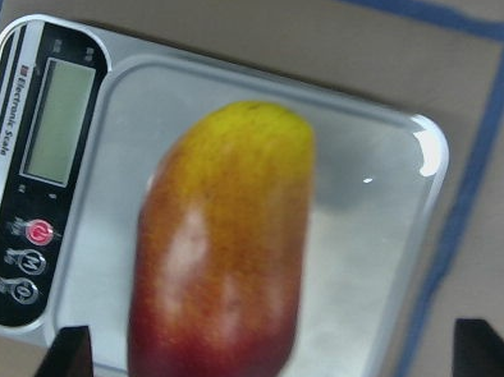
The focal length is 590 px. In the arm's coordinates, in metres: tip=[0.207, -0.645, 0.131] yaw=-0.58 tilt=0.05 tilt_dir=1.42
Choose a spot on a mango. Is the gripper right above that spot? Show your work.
Mango: at (225, 207)
Spot straight below the gripper: (262, 288)
Gap right in the image ≈ -0.012 m
Gap up in the image ≈ 0.027 m
Image right, in the arm's axes = (cos(yaw), sin(yaw)) = (cos(-0.58), sin(-0.58)) = (0.836, -0.548)
Image up, in the arm's axes = (-sin(yaw), cos(yaw)) = (0.548, 0.836)
Move = gap right · image right + gap up · image up = -0.012 · (0.836, -0.548) + 0.027 · (0.548, 0.836) = (0.005, 0.029) m
New position = tip + move = (0.207, -0.645) + (0.005, 0.029) = (0.212, -0.616) m
Distance to move = √(0.005² + 0.029²) = 0.029 m
Lined up (within 0.02 m)? 0.029 ≥ 0.02, so no
